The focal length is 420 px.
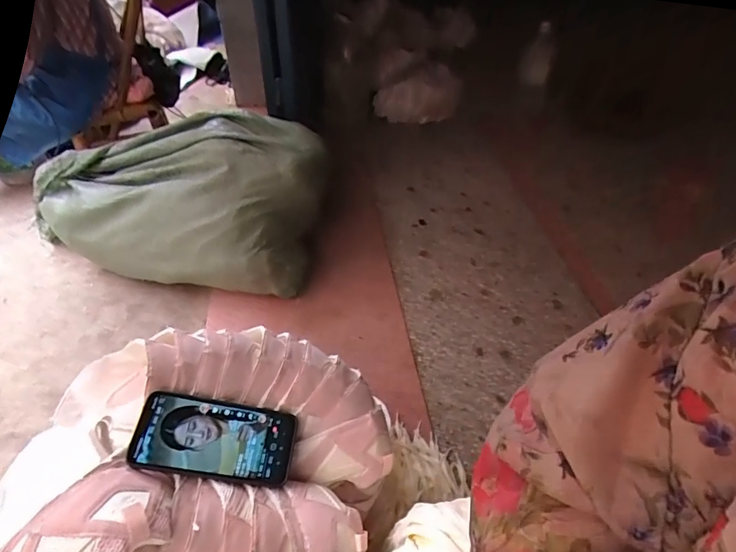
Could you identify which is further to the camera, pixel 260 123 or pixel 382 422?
pixel 260 123

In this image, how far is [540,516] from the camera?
0.258 meters

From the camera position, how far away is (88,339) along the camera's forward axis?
1.058m

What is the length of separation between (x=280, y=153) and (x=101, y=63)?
71.3 centimetres

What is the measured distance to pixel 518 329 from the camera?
111.0 centimetres

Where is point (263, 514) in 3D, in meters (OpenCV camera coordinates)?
(-0.105, 0.239, 0.417)

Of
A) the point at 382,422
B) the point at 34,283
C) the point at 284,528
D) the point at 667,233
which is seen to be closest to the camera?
the point at 284,528

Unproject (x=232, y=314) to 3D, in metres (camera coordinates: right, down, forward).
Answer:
(-0.363, 0.103, 1.120)

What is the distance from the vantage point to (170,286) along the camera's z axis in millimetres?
1174

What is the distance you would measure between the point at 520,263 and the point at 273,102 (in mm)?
898

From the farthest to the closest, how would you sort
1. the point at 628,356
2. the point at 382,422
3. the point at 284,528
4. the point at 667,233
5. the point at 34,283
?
1. the point at 667,233
2. the point at 34,283
3. the point at 382,422
4. the point at 284,528
5. the point at 628,356

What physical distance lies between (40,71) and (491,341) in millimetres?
1486

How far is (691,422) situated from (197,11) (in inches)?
106.85

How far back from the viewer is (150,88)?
135.5cm

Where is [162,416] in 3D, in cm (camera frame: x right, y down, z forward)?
(-22.2, 15.2, 44.8)

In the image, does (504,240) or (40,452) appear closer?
(40,452)

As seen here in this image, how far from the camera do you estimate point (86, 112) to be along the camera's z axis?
51.51 inches

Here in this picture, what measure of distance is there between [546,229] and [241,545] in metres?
1.360

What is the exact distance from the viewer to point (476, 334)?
110.0 centimetres

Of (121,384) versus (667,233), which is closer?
(121,384)

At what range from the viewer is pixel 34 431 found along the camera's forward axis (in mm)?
897

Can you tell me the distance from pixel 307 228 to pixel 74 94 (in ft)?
2.737

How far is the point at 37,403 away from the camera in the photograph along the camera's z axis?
95.0 cm
